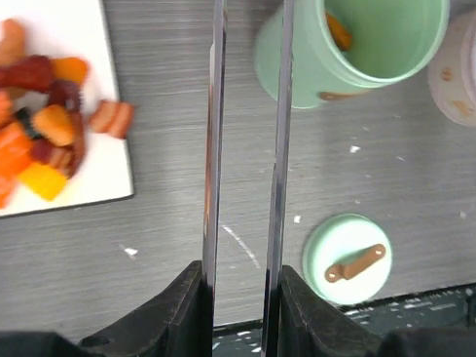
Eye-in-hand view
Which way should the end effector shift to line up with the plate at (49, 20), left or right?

left

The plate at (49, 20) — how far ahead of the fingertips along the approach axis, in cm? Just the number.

27.7

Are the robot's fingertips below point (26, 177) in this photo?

yes

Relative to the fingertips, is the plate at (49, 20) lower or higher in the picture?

higher

